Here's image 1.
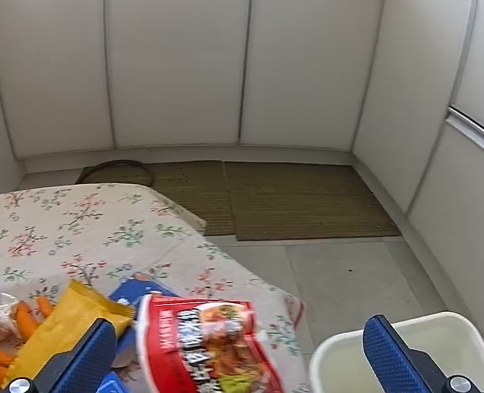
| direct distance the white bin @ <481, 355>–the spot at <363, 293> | 397 mm. |
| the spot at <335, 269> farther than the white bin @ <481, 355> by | 450 mm. |
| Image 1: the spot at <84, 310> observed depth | 227 mm. |
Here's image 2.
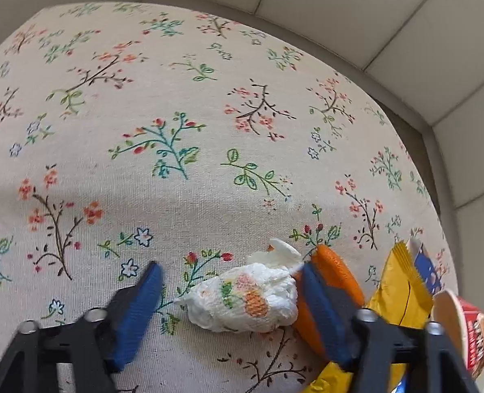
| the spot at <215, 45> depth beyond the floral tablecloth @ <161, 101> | 38 mm. |
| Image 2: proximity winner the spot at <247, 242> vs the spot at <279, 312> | The spot at <279, 312>. |
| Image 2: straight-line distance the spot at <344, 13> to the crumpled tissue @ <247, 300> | 783 mm. |
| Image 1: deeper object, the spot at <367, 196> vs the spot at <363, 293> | The spot at <367, 196>. |
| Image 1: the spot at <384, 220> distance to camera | 852 mm. |
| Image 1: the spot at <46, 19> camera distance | 641 mm. |
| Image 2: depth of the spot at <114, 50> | 151 mm. |
